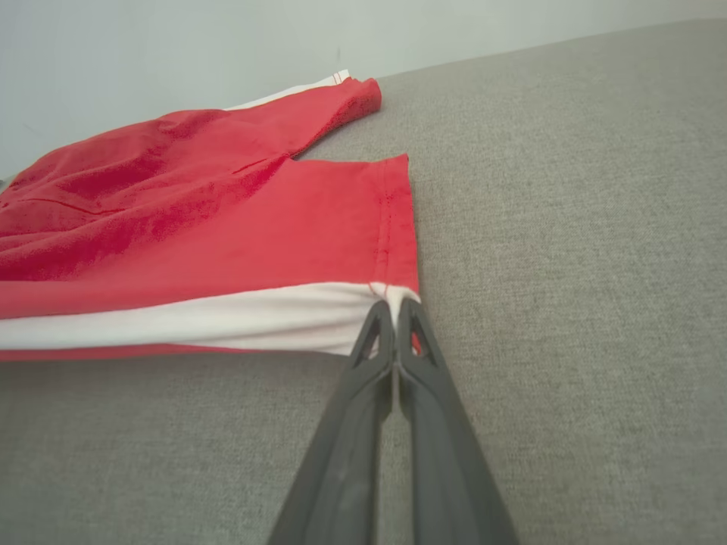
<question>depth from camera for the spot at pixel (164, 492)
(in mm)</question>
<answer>148</answer>
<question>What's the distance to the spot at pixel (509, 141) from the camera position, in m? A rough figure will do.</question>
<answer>0.23</answer>
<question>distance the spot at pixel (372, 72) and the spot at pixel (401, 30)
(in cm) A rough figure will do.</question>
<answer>7</answer>
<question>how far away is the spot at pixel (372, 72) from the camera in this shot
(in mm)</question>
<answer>573</answer>
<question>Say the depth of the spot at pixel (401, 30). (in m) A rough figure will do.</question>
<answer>0.53</answer>
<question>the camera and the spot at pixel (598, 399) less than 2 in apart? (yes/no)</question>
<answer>No</answer>
